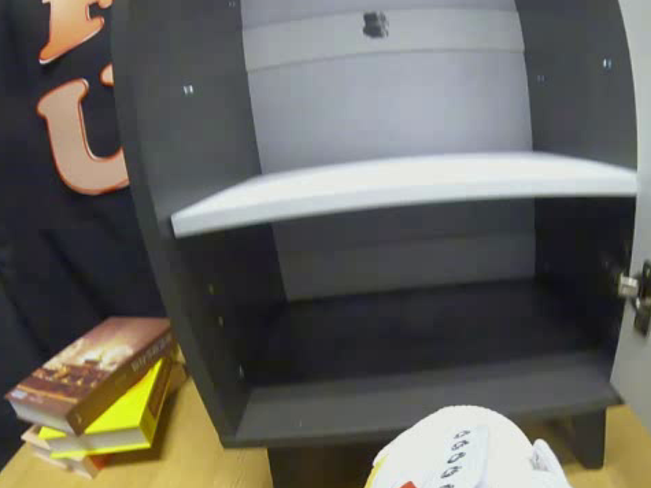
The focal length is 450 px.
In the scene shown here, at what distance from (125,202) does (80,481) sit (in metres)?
0.539

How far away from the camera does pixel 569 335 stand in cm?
39.5

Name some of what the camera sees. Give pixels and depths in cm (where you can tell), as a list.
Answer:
- pale shelf (406, 184): 28.8 cm
- dark grey shoe cabinet (378, 396): 35.2 cm
- hinge (642, 294): 26.4 cm
- white shoe (477, 479)

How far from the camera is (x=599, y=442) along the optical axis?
1.078ft

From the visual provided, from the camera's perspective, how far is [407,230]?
1.829 feet

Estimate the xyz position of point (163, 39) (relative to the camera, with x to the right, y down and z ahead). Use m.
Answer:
(-0.127, -0.188, 0.298)

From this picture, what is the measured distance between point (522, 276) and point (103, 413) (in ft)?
1.888

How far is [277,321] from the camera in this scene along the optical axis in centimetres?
52.6

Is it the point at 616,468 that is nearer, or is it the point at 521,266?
the point at 616,468

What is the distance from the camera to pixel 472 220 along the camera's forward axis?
544 mm

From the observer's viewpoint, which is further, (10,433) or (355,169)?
(10,433)

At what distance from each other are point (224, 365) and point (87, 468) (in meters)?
0.314

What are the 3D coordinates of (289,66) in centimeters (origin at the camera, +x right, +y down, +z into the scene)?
(-5.1, -25.6, 52.0)

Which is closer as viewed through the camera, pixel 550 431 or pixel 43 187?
pixel 550 431

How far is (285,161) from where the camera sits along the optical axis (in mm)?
553

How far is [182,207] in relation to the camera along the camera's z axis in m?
0.321

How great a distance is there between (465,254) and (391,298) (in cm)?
11.5

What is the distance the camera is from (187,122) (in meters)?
0.339
